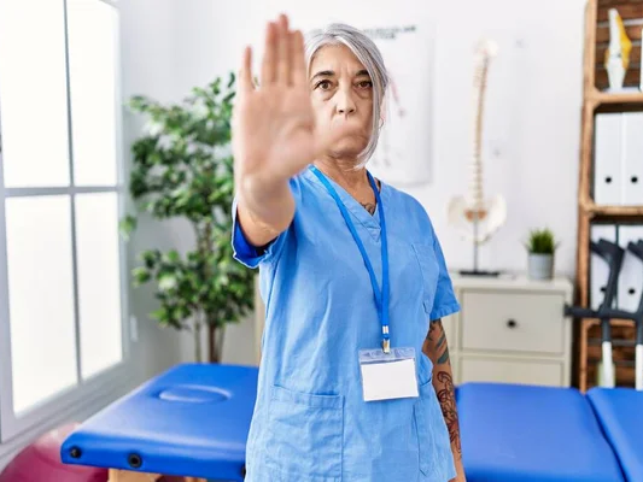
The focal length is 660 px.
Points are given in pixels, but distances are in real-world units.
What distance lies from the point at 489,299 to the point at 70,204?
1694mm

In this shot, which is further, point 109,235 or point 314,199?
point 109,235

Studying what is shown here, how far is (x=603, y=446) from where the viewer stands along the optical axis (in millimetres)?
1550

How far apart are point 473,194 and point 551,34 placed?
801 mm

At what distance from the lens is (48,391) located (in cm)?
244

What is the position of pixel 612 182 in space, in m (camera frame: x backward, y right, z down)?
(-2.51, 1.11, -0.22)

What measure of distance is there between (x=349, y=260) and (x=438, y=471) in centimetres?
35

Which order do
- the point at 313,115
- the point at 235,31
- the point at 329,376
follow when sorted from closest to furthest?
the point at 313,115 < the point at 329,376 < the point at 235,31

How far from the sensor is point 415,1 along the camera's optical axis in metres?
3.00

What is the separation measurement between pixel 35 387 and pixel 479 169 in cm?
193

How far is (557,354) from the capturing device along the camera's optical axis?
2.55 metres

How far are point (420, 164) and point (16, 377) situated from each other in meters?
1.90

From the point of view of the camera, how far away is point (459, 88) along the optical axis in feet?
9.75

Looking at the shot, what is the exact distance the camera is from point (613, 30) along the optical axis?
2528mm

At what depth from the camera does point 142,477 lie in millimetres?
1775

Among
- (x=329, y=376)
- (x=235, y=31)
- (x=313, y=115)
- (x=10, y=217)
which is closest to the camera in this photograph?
(x=313, y=115)

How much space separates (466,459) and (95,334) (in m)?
1.87

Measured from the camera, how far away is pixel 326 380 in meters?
0.88

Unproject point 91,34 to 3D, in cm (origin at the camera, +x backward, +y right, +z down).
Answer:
(-271, -96, -86)

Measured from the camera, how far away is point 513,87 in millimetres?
2917

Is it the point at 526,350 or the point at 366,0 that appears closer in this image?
the point at 526,350

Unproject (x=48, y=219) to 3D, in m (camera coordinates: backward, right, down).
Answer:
(-2.44, -1.02, -0.08)
